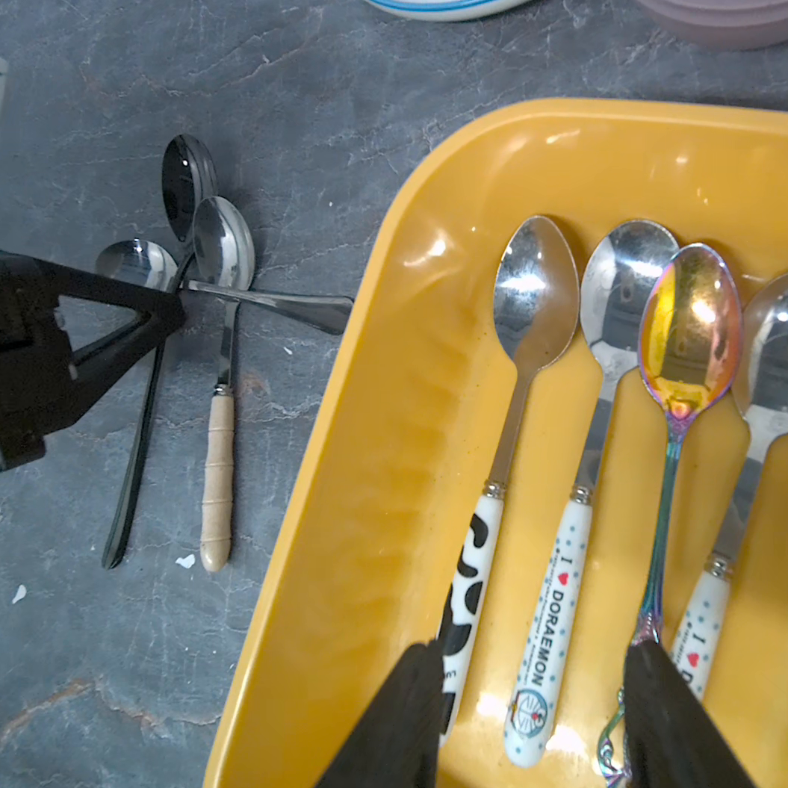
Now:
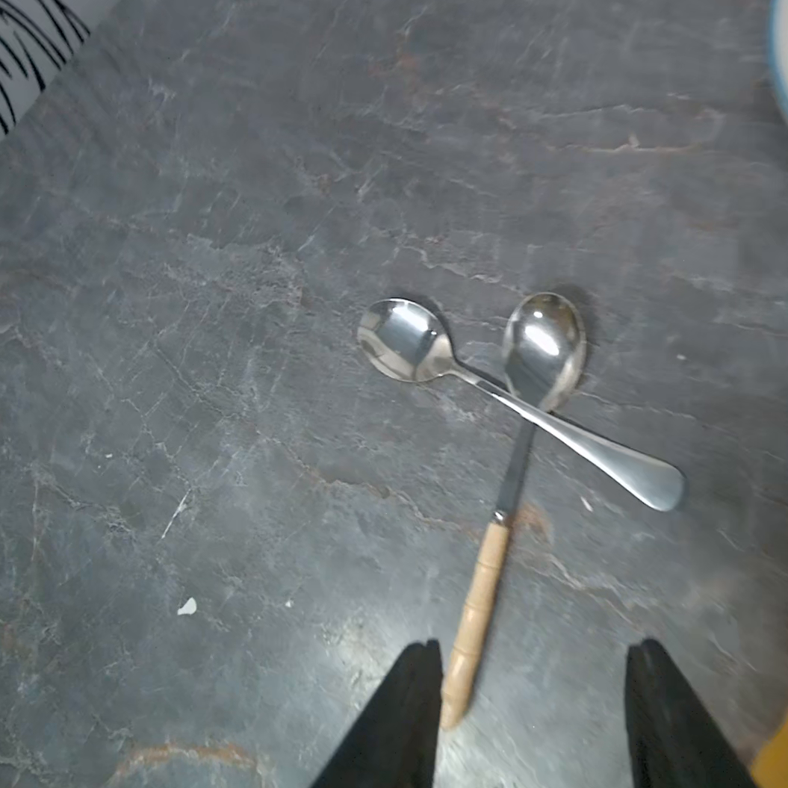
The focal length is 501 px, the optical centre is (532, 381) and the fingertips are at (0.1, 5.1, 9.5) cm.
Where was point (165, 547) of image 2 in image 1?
out of view
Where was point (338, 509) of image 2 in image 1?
[114, 454]
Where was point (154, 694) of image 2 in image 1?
[8, 675]
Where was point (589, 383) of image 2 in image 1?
[271, 258]
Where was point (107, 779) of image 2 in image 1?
out of view
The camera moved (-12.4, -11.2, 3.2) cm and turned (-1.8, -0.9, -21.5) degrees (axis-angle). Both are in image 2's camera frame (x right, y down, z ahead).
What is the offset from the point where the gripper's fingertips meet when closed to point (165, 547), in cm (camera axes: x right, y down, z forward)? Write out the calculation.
Same point in image 1: out of view, so can't triangulate
Depth by eye ≈ 25.4 cm
Right of the camera ≈ -18.6 cm
Down from the camera ≈ 7.8 cm
Offset = (right, down, depth) - fingertips = (-18.6, 7.8, 25.4) - (0.1, 5.1, 9.5) = (-18.7, 2.7, 15.9) cm
Between the fingers? no
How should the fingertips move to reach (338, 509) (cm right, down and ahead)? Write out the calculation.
Same point in image 1: (114, 454)
Lens distortion: small
Corrected for the turn = (114, 454) rotated by (1.8, 0.9, 21.5) degrees = (132, 283)
Parallax in y = 283 - 509 = -226 px
Pixels from centre = 283 - 381 = -98 px
Depth = (focal length · move down - pixels from centre · move ahead) / parallax = (501 · (-11.2) - (-98) · 3.2) / (-226) = (-5611.2 - (-313.6)) / (-226) = -5297.6 / (-226) = 23.4 cm
Right of the camera ≈ -9.1 cm
Down from the camera ≈ 5.6 cm
Offset = (right, down, depth) - fingertips = (-9.1, 5.6, 23.4) - (0.1, 5.1, 9.5) = (-9.2, 0.5, 13.9) cm
Between the fingers? no
